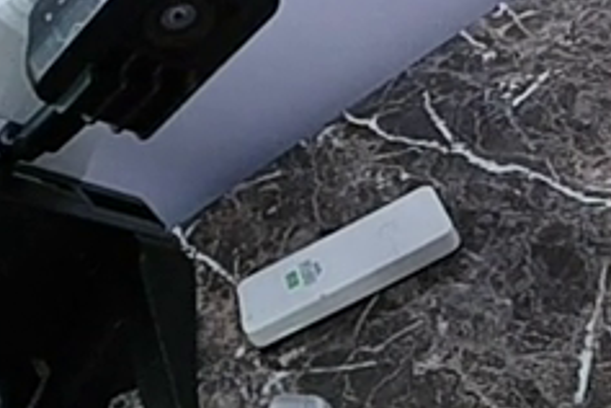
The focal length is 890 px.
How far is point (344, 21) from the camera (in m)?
0.71
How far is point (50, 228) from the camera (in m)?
0.20
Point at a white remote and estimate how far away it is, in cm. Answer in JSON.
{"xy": [406, 236], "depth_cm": 50.6}
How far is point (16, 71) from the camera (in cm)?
19.8
